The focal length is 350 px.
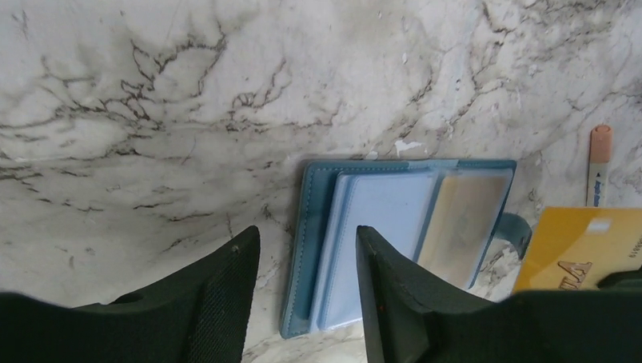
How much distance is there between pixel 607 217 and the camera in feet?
0.504

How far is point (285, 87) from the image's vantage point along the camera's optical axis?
14.0 centimetres

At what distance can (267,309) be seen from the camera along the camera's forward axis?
182mm

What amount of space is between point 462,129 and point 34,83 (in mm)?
190

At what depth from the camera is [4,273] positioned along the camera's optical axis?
11.9 cm

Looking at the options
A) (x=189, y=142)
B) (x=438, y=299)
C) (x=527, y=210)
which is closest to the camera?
(x=438, y=299)

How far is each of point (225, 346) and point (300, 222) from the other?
0.077m

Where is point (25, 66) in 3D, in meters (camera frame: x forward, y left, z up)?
(0.102, 0.086, 0.033)

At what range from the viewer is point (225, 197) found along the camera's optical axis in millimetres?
146

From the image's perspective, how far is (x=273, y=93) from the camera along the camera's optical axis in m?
0.139

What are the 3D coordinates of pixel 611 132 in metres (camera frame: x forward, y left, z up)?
(0.259, -0.220, 0.037)

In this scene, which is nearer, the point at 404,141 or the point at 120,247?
the point at 120,247

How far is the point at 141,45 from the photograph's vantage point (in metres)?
0.113

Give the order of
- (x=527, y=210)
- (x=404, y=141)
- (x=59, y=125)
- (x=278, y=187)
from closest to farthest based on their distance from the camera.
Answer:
(x=59, y=125) → (x=278, y=187) → (x=404, y=141) → (x=527, y=210)

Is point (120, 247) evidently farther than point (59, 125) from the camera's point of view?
Yes

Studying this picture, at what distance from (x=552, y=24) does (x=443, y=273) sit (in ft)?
0.537

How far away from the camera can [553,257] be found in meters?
0.171

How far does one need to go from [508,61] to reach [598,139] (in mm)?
135

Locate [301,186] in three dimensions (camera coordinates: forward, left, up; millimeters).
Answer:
(162, 9, -3)

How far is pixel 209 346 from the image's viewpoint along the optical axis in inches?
3.11

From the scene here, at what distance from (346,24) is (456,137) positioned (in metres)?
0.095

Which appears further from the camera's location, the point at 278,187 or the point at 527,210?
the point at 527,210

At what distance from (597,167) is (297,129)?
27.0cm
